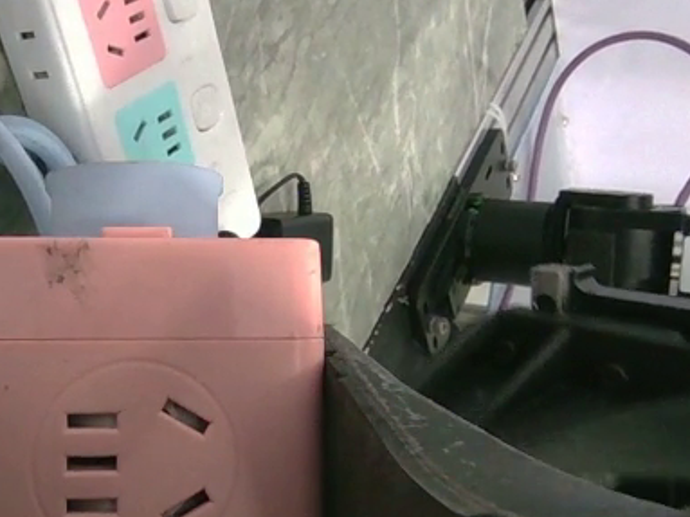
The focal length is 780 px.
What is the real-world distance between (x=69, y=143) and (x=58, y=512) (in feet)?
0.521

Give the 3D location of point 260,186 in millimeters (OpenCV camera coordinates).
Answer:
(-42, -35, 381)

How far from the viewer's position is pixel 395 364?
538 millimetres

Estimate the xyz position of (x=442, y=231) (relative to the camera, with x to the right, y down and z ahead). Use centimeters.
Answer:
(6.5, -1.9, 57.8)

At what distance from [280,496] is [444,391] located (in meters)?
0.093

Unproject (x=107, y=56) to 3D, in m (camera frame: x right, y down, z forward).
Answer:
(-0.076, -0.065, 0.240)

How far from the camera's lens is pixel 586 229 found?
0.538 m

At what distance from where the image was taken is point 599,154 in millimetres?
885

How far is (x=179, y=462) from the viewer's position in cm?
11.4

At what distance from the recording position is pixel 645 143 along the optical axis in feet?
2.808

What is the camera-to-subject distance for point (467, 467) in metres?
0.085

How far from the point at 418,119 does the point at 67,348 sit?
1.484 ft

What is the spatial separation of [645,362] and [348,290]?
0.932ft

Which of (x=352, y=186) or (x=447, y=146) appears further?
(x=447, y=146)

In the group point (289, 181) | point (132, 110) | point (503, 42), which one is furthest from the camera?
point (503, 42)

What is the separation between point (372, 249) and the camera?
0.496 meters

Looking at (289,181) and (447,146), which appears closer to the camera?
(289,181)

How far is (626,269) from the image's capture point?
52.8cm

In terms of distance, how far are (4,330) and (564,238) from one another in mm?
493

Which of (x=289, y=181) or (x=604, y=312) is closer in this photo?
(x=604, y=312)

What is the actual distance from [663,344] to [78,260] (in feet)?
0.459

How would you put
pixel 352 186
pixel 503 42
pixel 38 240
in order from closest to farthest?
pixel 38 240
pixel 352 186
pixel 503 42

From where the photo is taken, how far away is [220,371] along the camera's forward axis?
0.116 m
